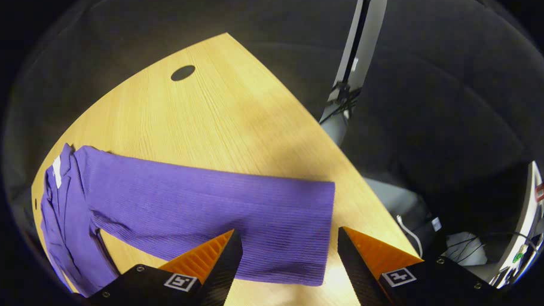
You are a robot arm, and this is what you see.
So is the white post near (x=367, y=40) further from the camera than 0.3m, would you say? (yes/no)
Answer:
yes
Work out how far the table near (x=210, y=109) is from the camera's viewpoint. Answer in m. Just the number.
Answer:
0.261
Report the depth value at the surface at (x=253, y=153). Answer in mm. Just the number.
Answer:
220
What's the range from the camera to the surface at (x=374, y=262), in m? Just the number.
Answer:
0.079
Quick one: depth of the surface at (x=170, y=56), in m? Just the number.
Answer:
0.369
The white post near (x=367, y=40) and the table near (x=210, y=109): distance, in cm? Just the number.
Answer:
53.1
